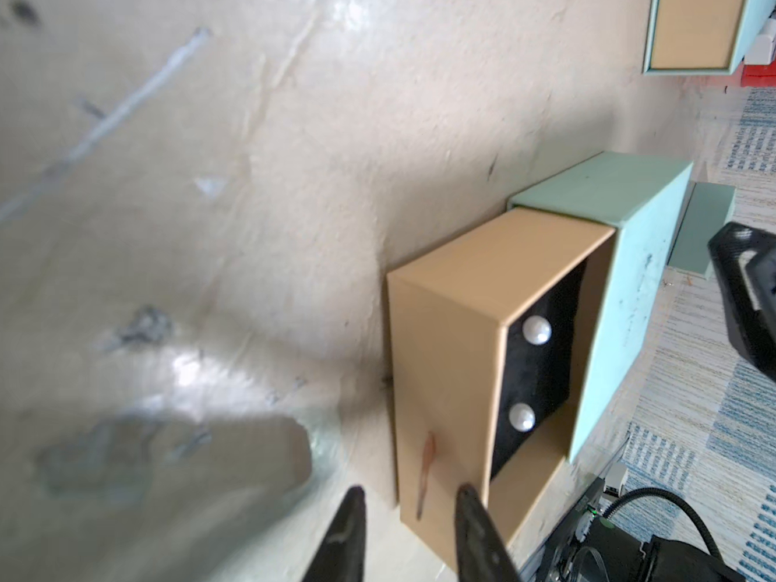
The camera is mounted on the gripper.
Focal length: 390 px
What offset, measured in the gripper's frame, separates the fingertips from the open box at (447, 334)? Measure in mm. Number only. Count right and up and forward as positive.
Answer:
(+7, +42, +6)
